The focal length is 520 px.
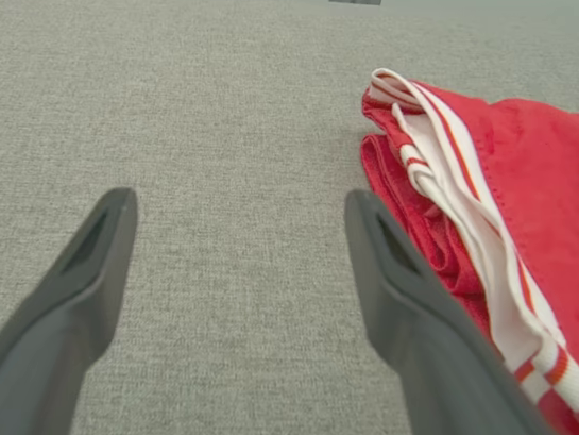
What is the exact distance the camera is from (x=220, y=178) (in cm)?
23.5

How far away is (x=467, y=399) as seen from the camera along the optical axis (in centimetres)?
7.1

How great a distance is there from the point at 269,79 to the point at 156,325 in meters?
0.17

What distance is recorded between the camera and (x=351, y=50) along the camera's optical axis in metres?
0.34

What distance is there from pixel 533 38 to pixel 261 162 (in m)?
0.27

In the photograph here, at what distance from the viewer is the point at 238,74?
0.30 metres

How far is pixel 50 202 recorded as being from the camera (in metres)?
0.21

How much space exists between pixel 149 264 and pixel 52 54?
17.5 centimetres

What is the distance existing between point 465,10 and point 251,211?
26.32 inches

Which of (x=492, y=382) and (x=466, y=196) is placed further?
(x=466, y=196)

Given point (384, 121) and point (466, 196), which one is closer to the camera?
point (466, 196)

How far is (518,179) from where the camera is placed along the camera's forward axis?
22.1 cm

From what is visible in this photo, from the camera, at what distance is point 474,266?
19.1 centimetres

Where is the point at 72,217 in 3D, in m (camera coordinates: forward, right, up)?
(0.206, -0.089, 0.000)

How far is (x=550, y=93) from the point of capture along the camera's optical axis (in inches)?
12.92

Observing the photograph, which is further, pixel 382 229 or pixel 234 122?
pixel 234 122

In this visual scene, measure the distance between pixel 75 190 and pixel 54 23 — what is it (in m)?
0.18

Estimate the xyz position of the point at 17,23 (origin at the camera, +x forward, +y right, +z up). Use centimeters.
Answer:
(32.3, -18.4, 13.2)

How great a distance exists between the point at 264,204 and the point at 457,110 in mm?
94

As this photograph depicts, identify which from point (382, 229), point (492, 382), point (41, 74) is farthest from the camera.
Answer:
point (41, 74)

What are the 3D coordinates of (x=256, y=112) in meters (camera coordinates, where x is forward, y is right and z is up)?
(0.275, -0.017, 0.057)

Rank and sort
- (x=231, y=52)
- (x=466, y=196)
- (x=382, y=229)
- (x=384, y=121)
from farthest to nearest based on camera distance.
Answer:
(x=231, y=52) → (x=384, y=121) → (x=466, y=196) → (x=382, y=229)

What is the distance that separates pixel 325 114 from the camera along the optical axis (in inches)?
11.08
